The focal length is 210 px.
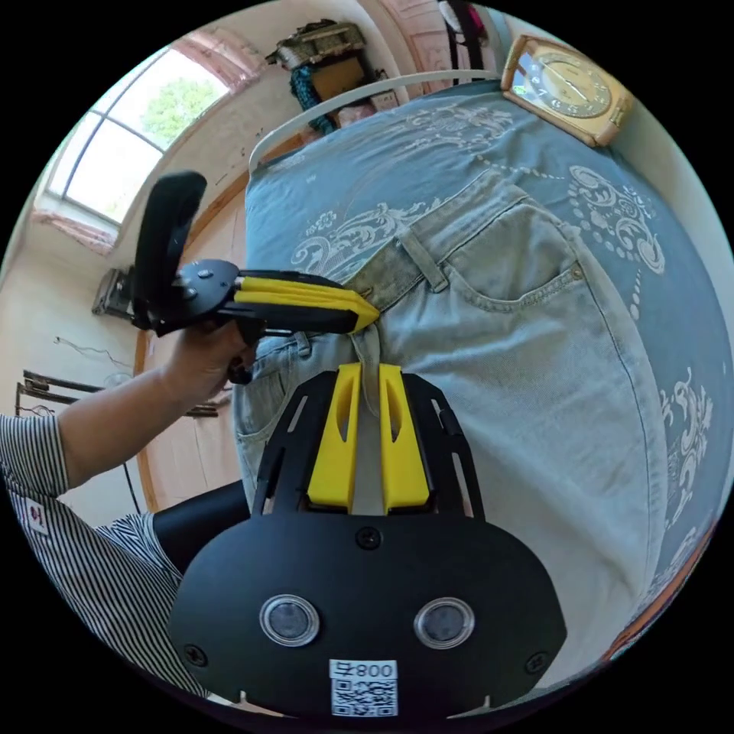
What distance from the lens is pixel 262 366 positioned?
354 millimetres

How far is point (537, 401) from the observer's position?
0.227 meters

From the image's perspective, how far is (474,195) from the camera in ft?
0.748

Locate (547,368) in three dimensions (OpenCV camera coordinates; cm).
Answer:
(23.6, -0.5, 22.7)

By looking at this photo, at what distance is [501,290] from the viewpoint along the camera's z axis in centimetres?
24.6

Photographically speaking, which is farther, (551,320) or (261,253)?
(261,253)

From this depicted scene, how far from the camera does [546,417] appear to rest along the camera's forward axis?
21.9 centimetres

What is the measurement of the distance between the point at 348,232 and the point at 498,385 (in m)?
0.394

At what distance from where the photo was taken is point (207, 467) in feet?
4.871

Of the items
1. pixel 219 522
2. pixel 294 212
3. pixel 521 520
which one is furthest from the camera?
pixel 294 212

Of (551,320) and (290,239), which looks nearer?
(551,320)

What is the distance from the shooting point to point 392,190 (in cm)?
36.6

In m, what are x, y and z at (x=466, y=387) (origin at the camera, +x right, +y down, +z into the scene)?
(0.118, 0.018, 0.247)

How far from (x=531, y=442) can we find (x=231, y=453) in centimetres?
179.9

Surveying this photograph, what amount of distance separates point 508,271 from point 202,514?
2.480 ft

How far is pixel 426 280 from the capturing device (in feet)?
0.911

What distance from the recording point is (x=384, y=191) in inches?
14.63

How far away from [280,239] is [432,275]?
41.1 cm

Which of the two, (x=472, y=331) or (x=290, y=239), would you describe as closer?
(x=472, y=331)

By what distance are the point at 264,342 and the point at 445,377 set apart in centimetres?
31.1

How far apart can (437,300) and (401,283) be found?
0.056 m

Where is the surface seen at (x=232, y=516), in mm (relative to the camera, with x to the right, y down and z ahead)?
(-305, 318, 353)

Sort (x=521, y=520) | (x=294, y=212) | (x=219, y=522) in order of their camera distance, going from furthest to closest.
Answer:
(x=294, y=212) → (x=219, y=522) → (x=521, y=520)
